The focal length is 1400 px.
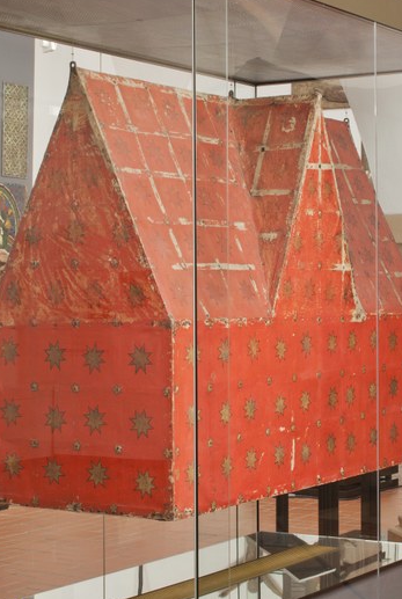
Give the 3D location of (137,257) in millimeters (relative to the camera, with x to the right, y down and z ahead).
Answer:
(-200, -131, 4389)

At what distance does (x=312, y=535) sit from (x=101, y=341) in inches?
49.0

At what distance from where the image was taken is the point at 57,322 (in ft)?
15.1

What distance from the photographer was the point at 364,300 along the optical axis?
540 cm

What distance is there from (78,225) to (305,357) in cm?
104

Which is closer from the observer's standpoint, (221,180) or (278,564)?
(221,180)

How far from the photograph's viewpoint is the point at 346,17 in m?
5.11

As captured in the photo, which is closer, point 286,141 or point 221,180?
point 221,180

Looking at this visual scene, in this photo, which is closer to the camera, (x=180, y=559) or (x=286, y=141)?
(x=180, y=559)

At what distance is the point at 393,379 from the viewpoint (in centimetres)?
567

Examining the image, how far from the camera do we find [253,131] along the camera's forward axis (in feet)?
16.0

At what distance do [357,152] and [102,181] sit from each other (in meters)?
1.32

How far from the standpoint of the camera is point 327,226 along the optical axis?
17.3ft

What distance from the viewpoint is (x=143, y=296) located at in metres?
4.37

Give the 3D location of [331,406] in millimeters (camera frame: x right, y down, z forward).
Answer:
(488, 397, 5196)

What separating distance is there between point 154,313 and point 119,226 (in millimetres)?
313

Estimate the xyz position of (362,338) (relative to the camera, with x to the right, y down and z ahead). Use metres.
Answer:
(0.62, 0.15, 5.37)

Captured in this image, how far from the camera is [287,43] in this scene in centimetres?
492

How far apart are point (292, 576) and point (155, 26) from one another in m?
2.11

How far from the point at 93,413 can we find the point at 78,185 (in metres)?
0.74

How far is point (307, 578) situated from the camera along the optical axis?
5.21 metres
